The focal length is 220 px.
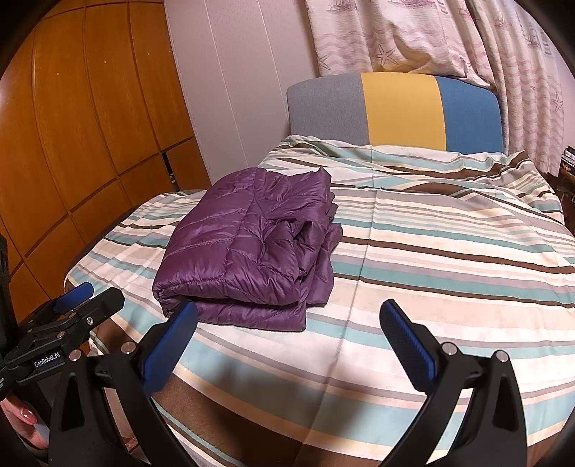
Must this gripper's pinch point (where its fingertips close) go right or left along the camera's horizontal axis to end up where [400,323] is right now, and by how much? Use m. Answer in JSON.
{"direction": "right", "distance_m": 0.050}

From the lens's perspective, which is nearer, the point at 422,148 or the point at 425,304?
the point at 425,304

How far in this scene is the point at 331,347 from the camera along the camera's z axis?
210 millimetres

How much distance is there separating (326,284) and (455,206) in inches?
13.74

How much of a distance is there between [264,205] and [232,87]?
1.418 m

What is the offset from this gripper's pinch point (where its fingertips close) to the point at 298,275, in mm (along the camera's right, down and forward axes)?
(10, -1, 89)

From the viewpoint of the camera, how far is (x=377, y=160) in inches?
33.17

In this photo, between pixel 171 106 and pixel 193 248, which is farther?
pixel 171 106

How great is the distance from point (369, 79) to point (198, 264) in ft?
3.575

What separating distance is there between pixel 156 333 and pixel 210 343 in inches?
7.50

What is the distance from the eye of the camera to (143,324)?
268 mm

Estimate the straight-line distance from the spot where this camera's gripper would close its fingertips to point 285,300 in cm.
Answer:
8.3

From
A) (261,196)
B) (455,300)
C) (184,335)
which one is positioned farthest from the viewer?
(261,196)

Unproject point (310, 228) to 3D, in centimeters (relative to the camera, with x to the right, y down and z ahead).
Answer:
(2.6, -1.3, 25.0)

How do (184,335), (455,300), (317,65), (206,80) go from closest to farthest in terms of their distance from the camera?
(184,335) < (455,300) < (317,65) < (206,80)

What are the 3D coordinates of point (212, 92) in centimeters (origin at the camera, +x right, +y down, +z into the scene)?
(-55.3, -108.6, 129.2)

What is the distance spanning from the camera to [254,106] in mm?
1286

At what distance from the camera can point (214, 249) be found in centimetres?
22.8

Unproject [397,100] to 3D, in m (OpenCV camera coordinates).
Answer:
(0.508, -0.646, 0.774)

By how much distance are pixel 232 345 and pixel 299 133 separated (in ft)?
3.325

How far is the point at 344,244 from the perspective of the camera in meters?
0.344

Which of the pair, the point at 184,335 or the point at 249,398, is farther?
the point at 249,398

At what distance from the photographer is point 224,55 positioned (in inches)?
42.72

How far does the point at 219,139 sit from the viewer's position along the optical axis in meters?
1.522

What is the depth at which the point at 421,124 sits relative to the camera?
2.553ft

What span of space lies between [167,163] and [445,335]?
1704 millimetres

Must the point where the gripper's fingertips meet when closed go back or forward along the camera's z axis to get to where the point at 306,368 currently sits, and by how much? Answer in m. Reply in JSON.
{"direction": "forward", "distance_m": 0.067}
